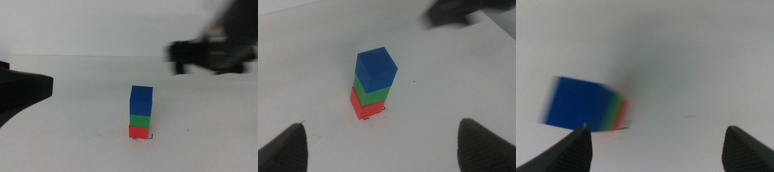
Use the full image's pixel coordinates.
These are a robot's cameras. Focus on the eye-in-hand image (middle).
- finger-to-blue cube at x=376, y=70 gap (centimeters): 27
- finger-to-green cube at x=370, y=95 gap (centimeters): 30
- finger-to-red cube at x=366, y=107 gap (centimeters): 34
